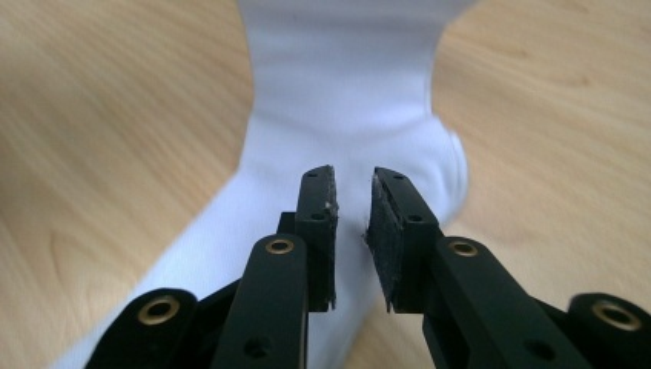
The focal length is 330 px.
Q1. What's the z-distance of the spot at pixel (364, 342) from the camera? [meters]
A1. ~0.115 meters

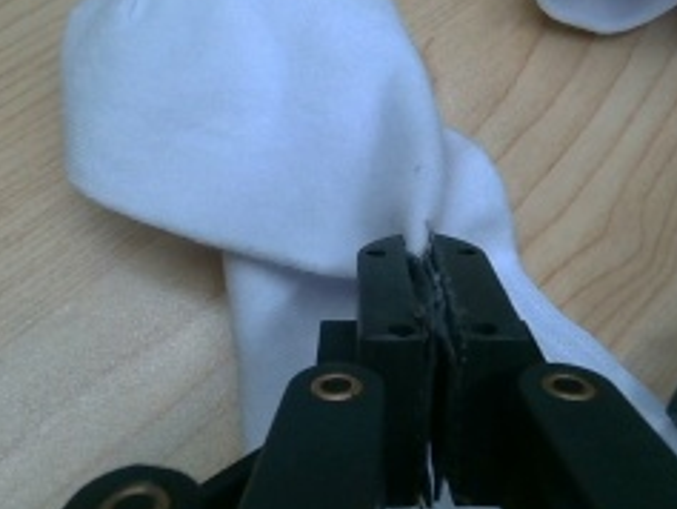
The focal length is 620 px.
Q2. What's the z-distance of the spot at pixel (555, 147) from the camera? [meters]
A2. ~0.152 meters

